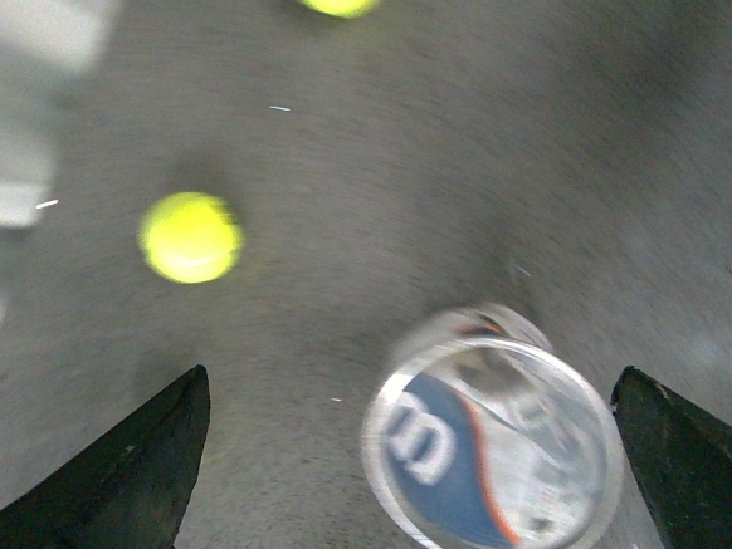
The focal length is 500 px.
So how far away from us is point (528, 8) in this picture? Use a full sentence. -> In camera coordinates, point (528, 8) has a depth of 35.4 centimeters.
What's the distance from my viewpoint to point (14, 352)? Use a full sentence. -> Point (14, 352) appears at a camera distance of 45.0 centimeters.
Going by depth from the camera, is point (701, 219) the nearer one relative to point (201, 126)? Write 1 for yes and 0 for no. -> 1
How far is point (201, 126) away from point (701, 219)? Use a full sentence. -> A straight line from point (201, 126) to point (701, 219) would be 37.2 centimeters long.
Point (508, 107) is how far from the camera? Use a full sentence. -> Point (508, 107) sits 35.5 centimeters from the camera.
